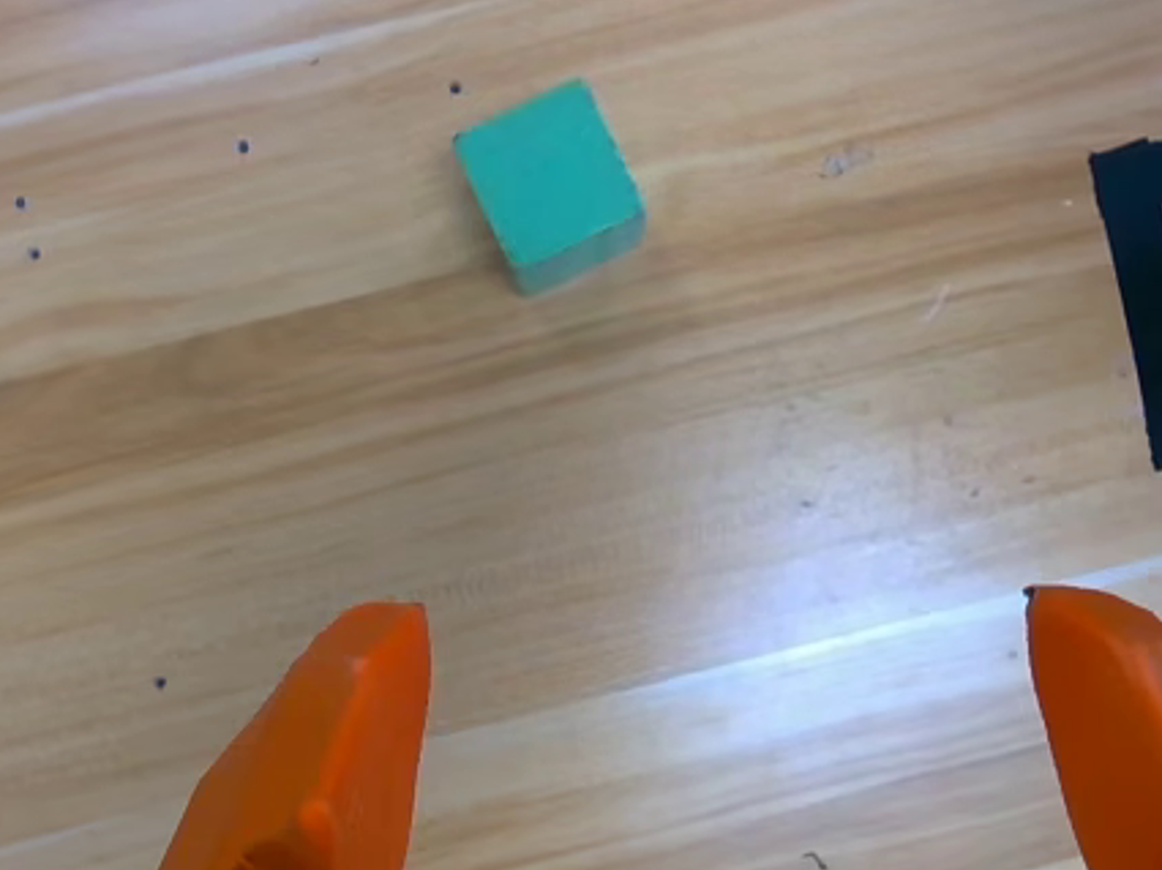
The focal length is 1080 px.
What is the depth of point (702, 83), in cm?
33.0
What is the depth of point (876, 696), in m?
0.35
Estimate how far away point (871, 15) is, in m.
0.33
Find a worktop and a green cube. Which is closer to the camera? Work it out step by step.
Worktop: pixel (696, 541), depth ≈ 34.1 cm
Green cube: pixel (549, 181), depth ≈ 29.0 cm
Depths: 29.0 < 34.1
Closer to the camera: green cube
